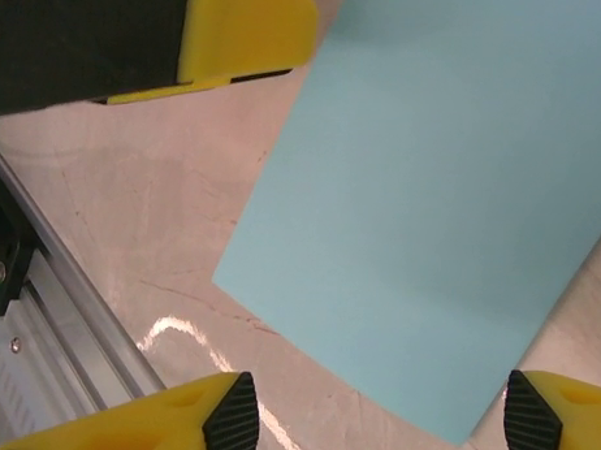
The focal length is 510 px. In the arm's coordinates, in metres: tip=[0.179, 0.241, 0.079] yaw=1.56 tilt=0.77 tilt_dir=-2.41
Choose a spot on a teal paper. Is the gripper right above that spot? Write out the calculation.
Teal paper: pixel (522, 40)
Where the gripper would land: (510, 337)
Error right in the image ≈ 0.007 m
Error up in the image ≈ 0.088 m
Image right, in the arm's axes = (cos(yaw), sin(yaw)) = (cos(1.56), sin(1.56)) = (0.011, 1.000)
Image up, in the arm's axes = (-sin(yaw), cos(yaw)) = (-1.000, 0.011)
Move = error right × image right + error up × image up = 0.007 × (0.011, 1.000) + 0.088 × (-1.000, 0.011) = (-0.088, 0.008) m
Target = tip + move = (0.179, 0.241) + (-0.088, 0.008) = (0.091, 0.249) m
Distance to move = √((-0.088)² + 0.008²) = 0.088 m
Lined up (within 0.02 m)? 0.088 ≥ 0.02, so no
